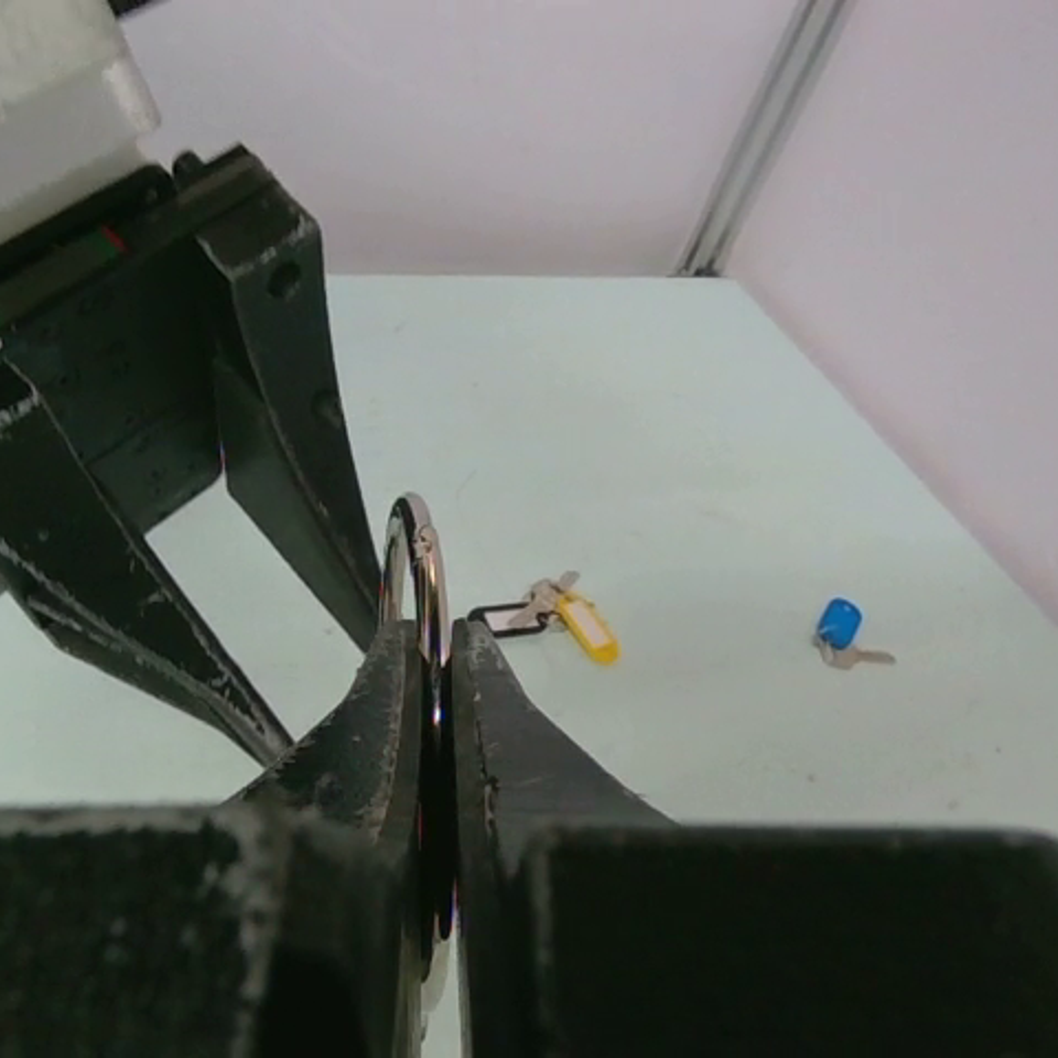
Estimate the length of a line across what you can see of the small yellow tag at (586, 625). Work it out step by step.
True span ≈ 4.7 cm
Edges: (565, 595), (612, 662)
Span in the image = √((612 − 565)² + (662 − 595)²) = 82 px
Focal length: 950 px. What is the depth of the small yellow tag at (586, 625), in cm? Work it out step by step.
Depth = focal length × true span ÷ span in the image = 950 × 4.7 ÷ 82 = 54.5 cm
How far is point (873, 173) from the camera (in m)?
0.77
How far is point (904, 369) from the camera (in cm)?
76.0
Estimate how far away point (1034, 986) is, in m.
0.03
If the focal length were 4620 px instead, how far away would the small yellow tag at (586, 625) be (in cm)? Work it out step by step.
Depth = focal length × true span ÷ span in the image = 4620 × 4.7 ÷ 82 = 264.8 cm
